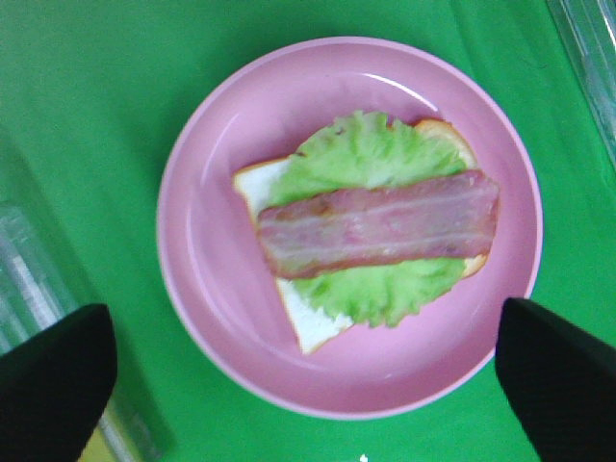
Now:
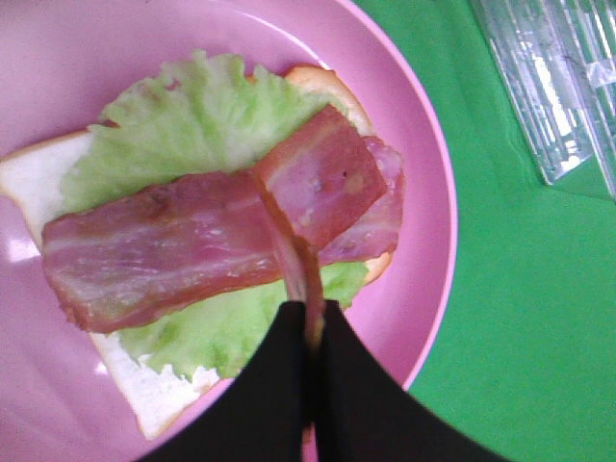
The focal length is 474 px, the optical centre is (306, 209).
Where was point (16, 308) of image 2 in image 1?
[234, 262]
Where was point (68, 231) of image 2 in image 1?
[273, 216]
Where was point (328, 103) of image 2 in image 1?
[444, 145]
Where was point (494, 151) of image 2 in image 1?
[589, 187]
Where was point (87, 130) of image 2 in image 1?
[287, 157]
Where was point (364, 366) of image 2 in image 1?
on the gripper
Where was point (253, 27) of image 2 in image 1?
[395, 92]
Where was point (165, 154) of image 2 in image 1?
[331, 174]
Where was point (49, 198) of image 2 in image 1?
[263, 196]
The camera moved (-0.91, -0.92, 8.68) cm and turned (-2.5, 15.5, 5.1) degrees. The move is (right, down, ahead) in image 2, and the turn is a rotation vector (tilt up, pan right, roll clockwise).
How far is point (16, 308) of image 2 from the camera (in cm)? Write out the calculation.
In image 1: (234, 262)
Lens distortion: small
Without the rotation = (234, 262) rotated by (2.5, -15.5, -5.1) degrees = (99, 257)
Disparity in x = 99 - 16 = 83 px
Pixels from centre = 99 - 306 = -207 px
Depth = (focal length × move right - pixels from centre × move ahead) / disparity = (474 × (-0.91) - (-207) × 8.68) / 83 = (-431.34 - (-1796.76)) / 83 = 1365.42 / 83 = 16.5 cm
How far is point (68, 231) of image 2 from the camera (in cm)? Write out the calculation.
In image 1: (273, 216)
Lens distortion: small
Without the rotation = (273, 216) rotated by (2.5, -15.5, -5.1) degrees = (138, 204)
Disparity in x = 138 - 68 = 70 px
Pixels from centre = 138 - 306 = -168 px
Depth = (focal length × move right - pixels from centre × move ahead) / disparity = (474 × (-0.91) - (-168) × 8.68) / 70 = (-431.34 - (-1458.24)) / 70 = 1026.9 / 70 = 14.7 cm
